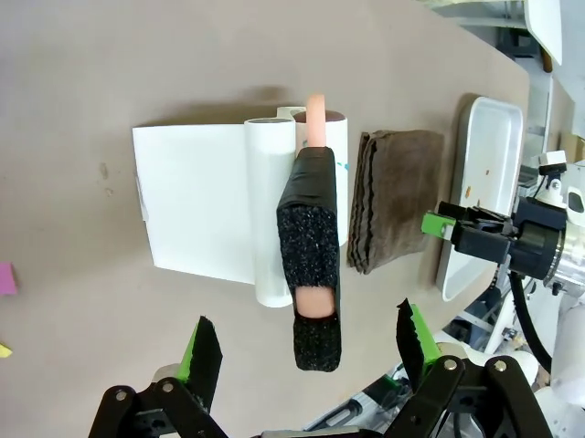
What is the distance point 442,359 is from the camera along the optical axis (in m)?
0.095

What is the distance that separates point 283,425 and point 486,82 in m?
0.656

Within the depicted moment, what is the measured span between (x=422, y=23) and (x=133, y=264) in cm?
40.5

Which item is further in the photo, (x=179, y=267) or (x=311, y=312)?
(x=179, y=267)

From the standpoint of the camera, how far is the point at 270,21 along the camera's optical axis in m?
0.219

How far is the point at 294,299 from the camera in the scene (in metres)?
0.126

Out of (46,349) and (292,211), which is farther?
(46,349)

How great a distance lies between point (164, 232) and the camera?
21.5 centimetres

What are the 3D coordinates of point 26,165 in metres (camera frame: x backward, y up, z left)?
(-0.152, 0.044, 0.169)

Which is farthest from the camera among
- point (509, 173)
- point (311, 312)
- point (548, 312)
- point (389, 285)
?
point (548, 312)

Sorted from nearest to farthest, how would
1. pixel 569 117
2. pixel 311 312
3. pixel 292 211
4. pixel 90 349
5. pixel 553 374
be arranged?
pixel 292 211, pixel 311 312, pixel 90 349, pixel 553 374, pixel 569 117

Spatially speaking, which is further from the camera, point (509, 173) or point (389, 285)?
point (509, 173)

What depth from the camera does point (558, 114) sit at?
5.051ft

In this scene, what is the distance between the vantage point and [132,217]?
21.1 centimetres

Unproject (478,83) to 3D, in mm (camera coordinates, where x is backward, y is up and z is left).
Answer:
(-454, 255, -299)

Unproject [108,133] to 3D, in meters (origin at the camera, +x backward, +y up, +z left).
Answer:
(-0.181, 0.066, 0.122)

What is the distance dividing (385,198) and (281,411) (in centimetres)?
31.4

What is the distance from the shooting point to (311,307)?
0.125m

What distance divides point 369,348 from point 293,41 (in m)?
0.442

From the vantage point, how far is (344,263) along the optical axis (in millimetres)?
376

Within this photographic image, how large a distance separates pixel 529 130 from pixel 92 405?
2.175 meters

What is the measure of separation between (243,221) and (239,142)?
4.6 cm

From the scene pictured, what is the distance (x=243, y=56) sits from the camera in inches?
8.61
